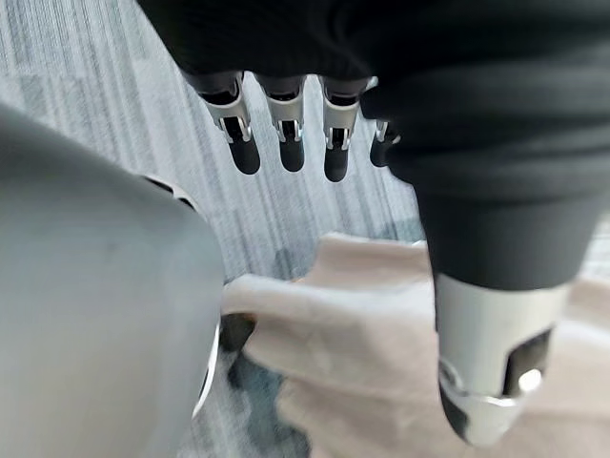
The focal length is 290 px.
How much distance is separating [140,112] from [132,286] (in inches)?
23.48

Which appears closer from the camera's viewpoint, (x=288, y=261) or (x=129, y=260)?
(x=129, y=260)

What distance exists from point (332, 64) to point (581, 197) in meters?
0.065

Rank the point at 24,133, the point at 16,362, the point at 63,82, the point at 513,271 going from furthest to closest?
the point at 63,82 → the point at 24,133 → the point at 16,362 → the point at 513,271

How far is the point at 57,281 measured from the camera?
0.320ft

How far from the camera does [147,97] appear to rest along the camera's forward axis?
59.1cm

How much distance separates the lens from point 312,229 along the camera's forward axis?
28.66 inches

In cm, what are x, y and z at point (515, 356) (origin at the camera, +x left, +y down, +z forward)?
(-4.6, 2.7, 6.6)

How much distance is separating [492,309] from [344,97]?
4.36 inches

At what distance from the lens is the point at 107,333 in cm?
11.1

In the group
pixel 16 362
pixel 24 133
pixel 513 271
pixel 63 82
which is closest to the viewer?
pixel 513 271

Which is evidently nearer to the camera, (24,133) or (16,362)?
(16,362)

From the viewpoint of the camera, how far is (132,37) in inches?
23.34

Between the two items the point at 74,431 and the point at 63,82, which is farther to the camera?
the point at 63,82

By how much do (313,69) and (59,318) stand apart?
4.49 inches

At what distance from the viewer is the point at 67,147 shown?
12.9 cm

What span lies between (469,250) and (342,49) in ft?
0.169

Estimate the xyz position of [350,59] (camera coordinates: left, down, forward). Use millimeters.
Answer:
(-9, -45, 72)

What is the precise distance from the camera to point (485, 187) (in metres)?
0.051

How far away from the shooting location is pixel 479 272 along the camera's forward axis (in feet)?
0.200

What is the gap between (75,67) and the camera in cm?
54.2

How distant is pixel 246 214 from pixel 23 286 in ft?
1.888

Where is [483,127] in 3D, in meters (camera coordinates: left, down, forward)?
(-0.029, -0.019, 0.049)
